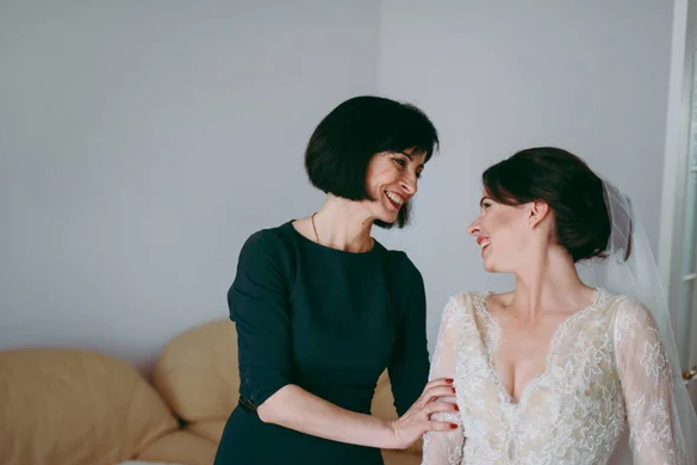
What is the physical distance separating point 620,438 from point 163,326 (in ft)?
5.92

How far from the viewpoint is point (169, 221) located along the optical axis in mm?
2647

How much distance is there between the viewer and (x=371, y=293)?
1.47m

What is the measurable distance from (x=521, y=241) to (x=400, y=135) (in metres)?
0.34

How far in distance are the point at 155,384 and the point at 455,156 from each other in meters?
1.62

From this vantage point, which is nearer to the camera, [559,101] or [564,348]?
[564,348]

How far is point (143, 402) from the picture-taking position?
247 centimetres

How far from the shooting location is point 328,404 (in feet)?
4.18

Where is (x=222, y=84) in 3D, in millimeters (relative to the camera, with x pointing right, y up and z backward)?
(-517, 607, -2766)

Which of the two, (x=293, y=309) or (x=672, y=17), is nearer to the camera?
(x=293, y=309)

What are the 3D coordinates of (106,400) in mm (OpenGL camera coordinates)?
(-844, -584, -2353)

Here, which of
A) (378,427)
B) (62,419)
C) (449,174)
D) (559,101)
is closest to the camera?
(378,427)

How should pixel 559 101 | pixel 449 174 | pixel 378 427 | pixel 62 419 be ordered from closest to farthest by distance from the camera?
1. pixel 378 427
2. pixel 62 419
3. pixel 559 101
4. pixel 449 174

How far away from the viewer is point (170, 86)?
2611mm

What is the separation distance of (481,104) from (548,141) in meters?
0.40

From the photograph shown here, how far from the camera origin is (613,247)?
1.49 meters

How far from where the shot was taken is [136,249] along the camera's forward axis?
2557 millimetres

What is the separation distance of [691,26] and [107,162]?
2.07m

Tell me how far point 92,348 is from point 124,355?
0.14 m

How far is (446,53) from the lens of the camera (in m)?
3.10

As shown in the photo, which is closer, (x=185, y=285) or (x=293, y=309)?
(x=293, y=309)

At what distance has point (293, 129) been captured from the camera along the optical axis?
3.01 metres

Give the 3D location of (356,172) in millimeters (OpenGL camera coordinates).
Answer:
(17, 125, -1402)
